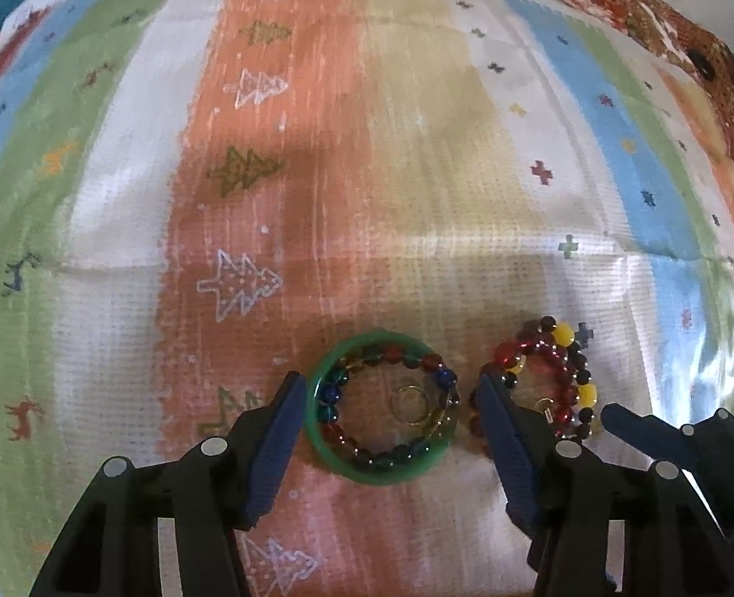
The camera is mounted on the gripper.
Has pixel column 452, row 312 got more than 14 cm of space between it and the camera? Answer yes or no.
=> yes
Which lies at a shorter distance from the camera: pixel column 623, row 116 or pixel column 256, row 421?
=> pixel column 256, row 421
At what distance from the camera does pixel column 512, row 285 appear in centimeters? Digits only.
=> 18.9
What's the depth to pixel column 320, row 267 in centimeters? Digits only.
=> 17.5
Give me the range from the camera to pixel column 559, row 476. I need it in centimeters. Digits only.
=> 6.8
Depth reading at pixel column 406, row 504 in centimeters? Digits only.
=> 15.1
